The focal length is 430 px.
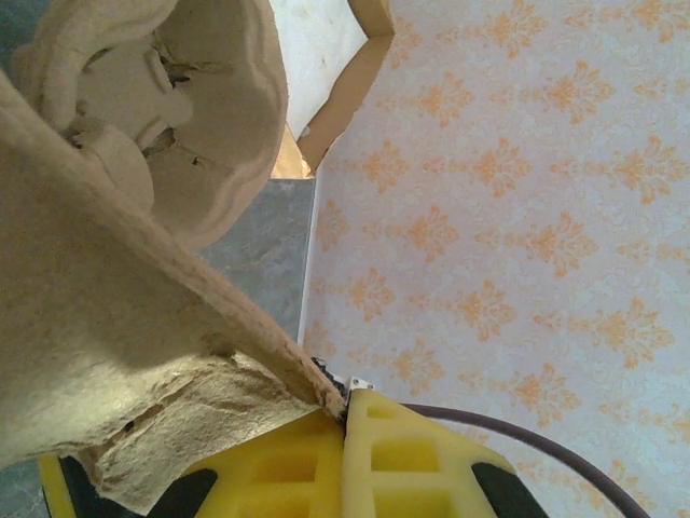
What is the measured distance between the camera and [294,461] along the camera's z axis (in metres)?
0.071

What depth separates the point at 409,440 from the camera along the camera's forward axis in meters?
0.071

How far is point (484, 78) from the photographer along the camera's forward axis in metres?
0.433

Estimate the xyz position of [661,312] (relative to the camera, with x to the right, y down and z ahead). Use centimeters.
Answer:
(27.6, 4.5, 36.0)

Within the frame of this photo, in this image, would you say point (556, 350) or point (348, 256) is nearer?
point (556, 350)

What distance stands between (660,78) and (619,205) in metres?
0.115

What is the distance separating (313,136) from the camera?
330 millimetres

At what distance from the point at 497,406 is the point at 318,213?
0.933 ft

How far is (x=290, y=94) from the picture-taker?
31.9cm

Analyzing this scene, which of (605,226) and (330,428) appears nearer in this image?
(330,428)

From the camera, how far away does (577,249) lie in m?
0.390

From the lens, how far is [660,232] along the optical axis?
36.3cm

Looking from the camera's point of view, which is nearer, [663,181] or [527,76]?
[663,181]

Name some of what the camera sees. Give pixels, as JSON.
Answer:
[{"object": "pulp cup carrier", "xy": [108, 324]}]

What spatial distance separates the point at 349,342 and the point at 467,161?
0.768ft

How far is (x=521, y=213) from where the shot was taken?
413mm

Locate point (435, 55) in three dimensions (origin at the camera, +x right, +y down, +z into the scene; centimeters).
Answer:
(10.3, -22.1, 45.7)

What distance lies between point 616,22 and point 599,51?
0.090 ft
